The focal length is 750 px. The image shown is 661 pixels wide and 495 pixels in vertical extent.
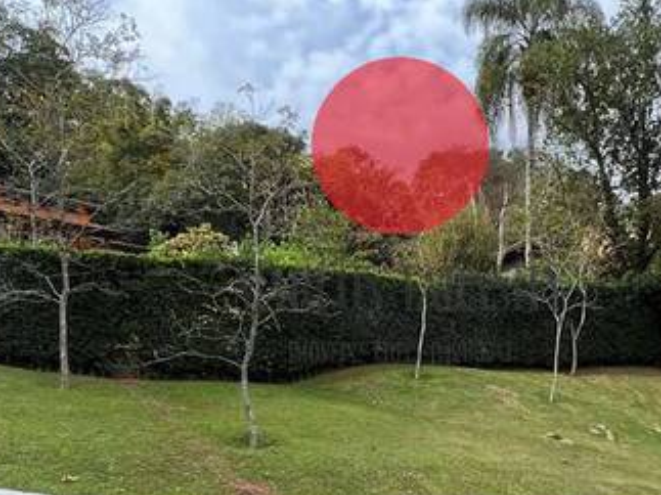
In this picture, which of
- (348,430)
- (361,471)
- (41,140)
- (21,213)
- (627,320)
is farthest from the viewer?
(627,320)

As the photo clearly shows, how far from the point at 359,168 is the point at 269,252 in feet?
14.3

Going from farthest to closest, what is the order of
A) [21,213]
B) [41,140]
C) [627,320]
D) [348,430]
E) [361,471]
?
[627,320], [21,213], [41,140], [348,430], [361,471]

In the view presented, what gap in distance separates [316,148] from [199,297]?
13.1 feet

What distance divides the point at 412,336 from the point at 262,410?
6.89 metres

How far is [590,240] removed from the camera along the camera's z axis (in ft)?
62.4

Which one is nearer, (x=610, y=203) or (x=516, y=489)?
(x=516, y=489)

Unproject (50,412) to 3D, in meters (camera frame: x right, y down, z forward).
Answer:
(-3.35, 1.97, 9.49)

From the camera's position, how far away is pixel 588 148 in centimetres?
2170

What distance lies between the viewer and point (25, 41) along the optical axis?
62.6 ft

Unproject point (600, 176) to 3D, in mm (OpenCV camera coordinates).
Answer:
(8066, -2108, 21779)

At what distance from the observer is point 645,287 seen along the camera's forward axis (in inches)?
809

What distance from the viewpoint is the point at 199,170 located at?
17171 millimetres

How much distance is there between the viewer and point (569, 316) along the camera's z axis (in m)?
19.3

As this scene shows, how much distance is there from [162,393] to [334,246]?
9387 millimetres

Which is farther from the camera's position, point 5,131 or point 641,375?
point 641,375

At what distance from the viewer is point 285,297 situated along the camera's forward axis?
1471cm

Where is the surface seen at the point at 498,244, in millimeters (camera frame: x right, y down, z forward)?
(5865, -113, 25812)

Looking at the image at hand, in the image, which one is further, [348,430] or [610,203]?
[610,203]

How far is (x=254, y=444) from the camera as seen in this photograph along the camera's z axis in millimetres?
8534

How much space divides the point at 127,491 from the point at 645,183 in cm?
1899

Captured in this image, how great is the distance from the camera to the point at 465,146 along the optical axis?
17.4m

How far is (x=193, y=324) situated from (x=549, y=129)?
13512 millimetres
